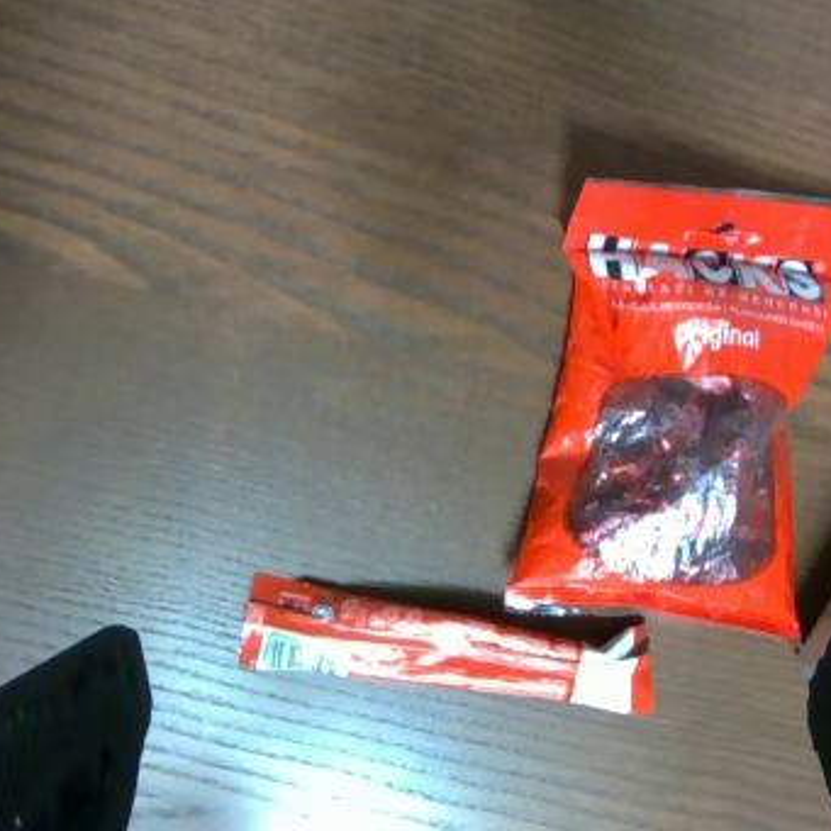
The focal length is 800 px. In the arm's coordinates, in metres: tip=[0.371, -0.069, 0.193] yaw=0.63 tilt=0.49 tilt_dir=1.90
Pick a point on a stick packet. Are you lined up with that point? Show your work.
Stick packet: at (444, 647)
Spot straight below the gripper: (386, 487)
Gap right in the image ≈ 0.021 m
Gap up in the image ≈ -0.058 m
Image right, in the arm's axes = (cos(yaw), sin(yaw)) = (cos(0.63), sin(0.63)) = (0.808, 0.589)
Image up, in the arm's axes = (-sin(yaw), cos(yaw)) = (-0.589, 0.808)
Move = gap right × image right + gap up × image up = 0.021 × (0.808, 0.589) + (-0.058) × (-0.589, 0.808) = (0.051, -0.034) m
Goal = tip + move = (0.371, -0.069) + (0.051, -0.034) = (0.422, -0.103) m
Distance to move = √(0.051² + (-0.034)²) = 0.061 m
Lined up (within 0.02 m)? 0.061 ≥ 0.02, so no
